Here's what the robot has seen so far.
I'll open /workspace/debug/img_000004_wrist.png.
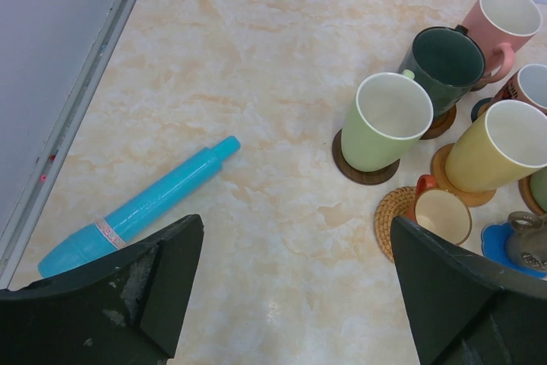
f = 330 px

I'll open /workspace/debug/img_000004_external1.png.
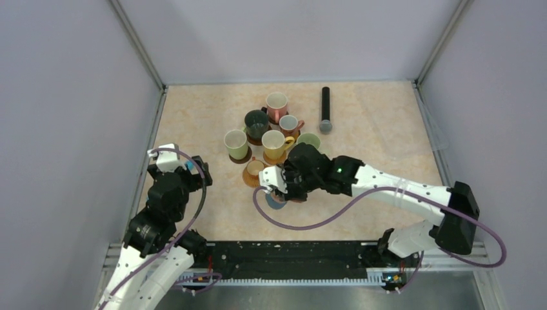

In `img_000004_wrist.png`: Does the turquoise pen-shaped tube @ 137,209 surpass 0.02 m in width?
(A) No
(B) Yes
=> B
